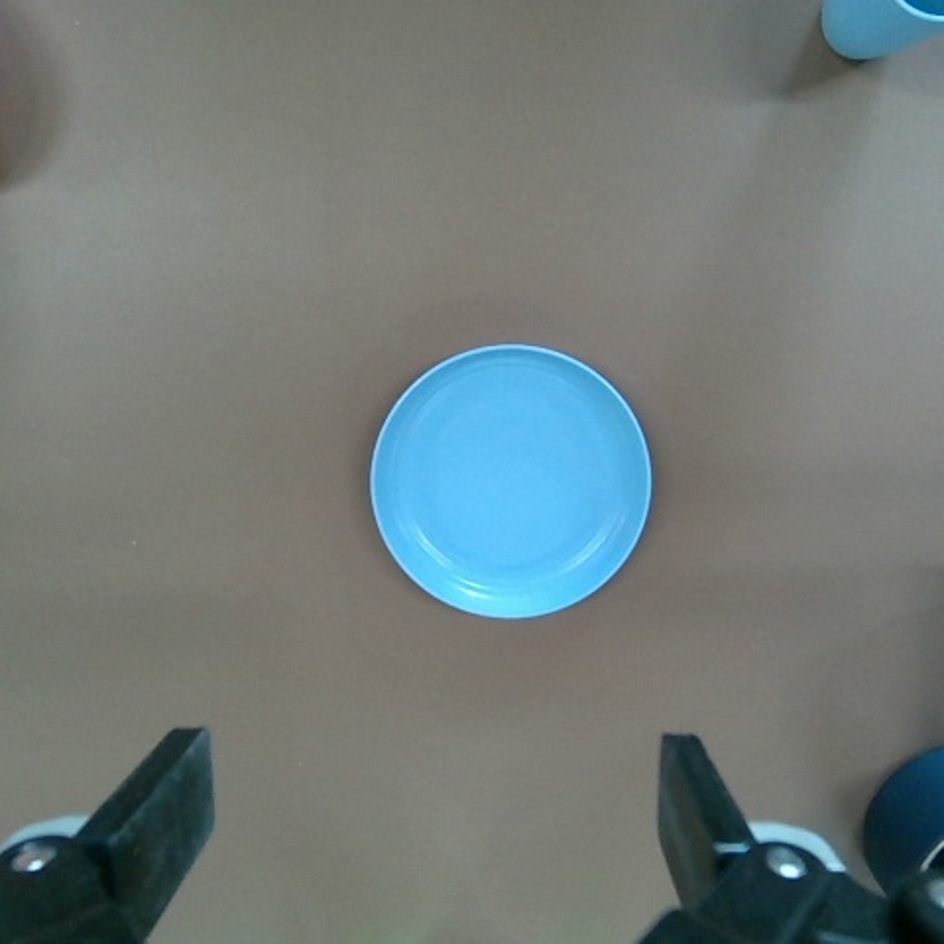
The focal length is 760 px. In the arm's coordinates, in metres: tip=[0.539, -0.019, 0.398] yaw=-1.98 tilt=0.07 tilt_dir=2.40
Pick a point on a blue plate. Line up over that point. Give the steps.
Blue plate: pixel (512, 457)
Where the gripper would land: (484, 458)
Gap right in the image ≈ 0.020 m
Gap up in the image ≈ 0.000 m
Image right, in the arm's axes = (cos(yaw), sin(yaw)) = (cos(-1.98), sin(-1.98)) = (-0.398, -0.917)
Image up, in the arm's axes = (-sin(yaw), cos(yaw)) = (0.917, -0.398)
Move = gap right · image right + gap up · image up = 0.020 · (-0.398, -0.917) + 0.000 · (0.917, -0.398) = (-0.008, -0.018) m
Goal = tip + move = (0.539, -0.019) + (-0.008, -0.018) = (0.531, -0.037) m
Length of the move = √((-0.008)² + (-0.018)²) = 0.01970 m
Already lined up (within 0.02 m)? 0.01970 < 0.02, so yes
